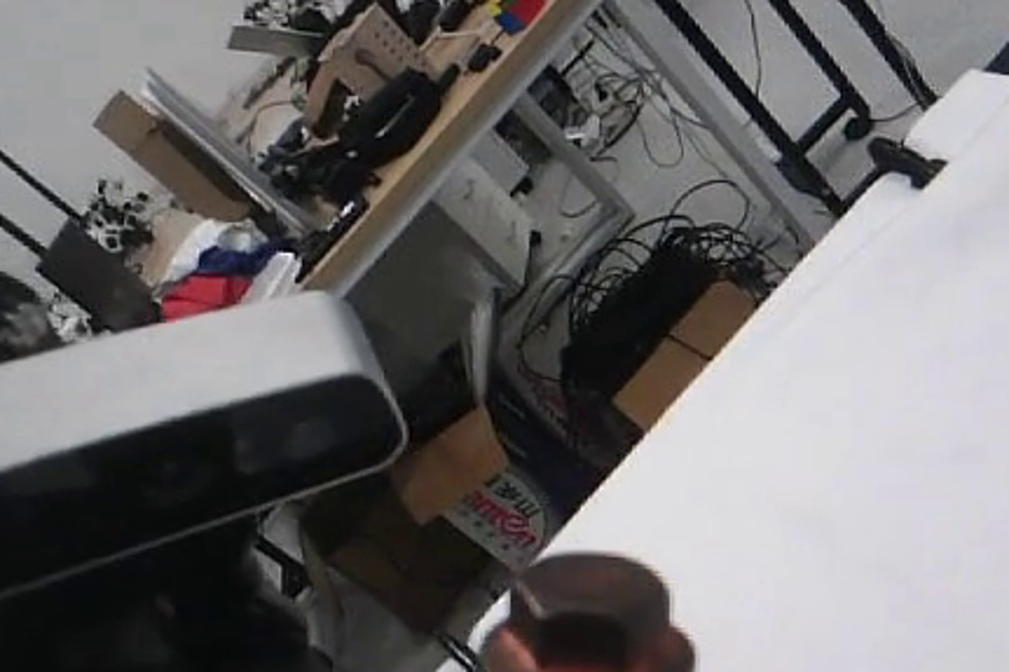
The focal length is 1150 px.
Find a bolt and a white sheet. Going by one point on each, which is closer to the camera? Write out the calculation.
Bolt: pixel (591, 640), depth ≈ 11.0 cm
White sheet: pixel (996, 556), depth ≈ 48.1 cm
Comparison: 11.0 < 48.1
Closer: bolt
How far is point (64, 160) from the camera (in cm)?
374.3
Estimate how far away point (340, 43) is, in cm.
182.1
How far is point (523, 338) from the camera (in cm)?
224.0
